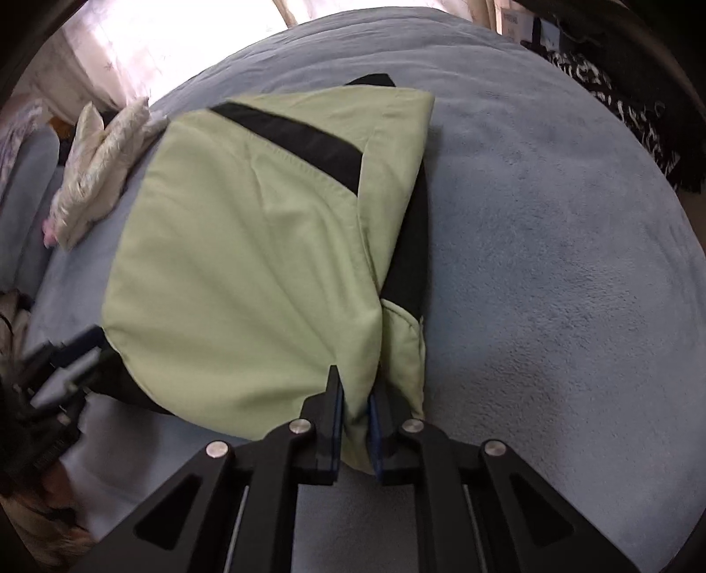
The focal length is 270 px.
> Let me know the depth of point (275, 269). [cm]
12.8 centimeters.
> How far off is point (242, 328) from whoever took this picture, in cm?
12.8 centimeters.
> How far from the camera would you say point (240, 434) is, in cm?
11.4 centimeters.
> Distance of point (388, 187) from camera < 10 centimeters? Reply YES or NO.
NO.
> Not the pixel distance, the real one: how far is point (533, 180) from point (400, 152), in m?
0.099 meters.
